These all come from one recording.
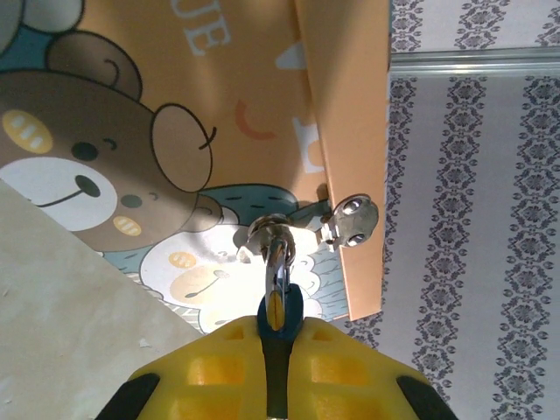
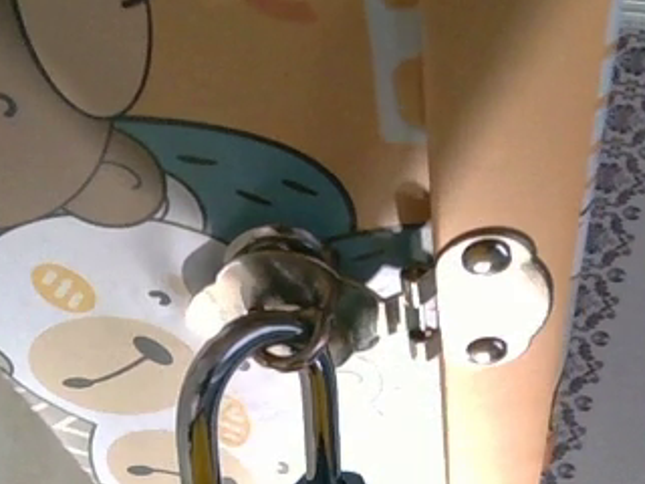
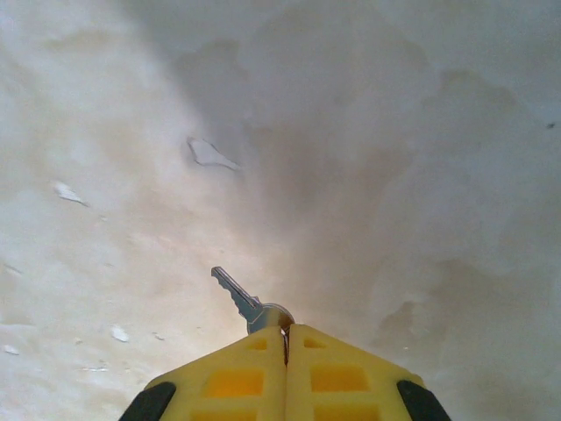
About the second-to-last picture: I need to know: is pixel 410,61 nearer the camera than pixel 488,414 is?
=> Yes
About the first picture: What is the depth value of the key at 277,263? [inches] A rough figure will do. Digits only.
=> 3
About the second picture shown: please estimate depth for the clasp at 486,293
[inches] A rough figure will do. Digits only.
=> 3
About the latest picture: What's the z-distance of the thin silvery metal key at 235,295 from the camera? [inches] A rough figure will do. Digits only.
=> 4
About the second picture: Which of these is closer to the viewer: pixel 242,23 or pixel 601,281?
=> pixel 242,23
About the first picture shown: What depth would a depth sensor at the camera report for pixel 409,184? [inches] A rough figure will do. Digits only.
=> 28
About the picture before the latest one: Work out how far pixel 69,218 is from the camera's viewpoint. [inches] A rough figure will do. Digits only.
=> 3
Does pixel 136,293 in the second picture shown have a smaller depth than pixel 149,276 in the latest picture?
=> Yes
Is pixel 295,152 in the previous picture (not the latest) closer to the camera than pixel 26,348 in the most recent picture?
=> Yes
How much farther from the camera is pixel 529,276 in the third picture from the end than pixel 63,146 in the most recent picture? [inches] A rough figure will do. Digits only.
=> 19
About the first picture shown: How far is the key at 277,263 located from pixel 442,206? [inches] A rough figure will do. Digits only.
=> 27
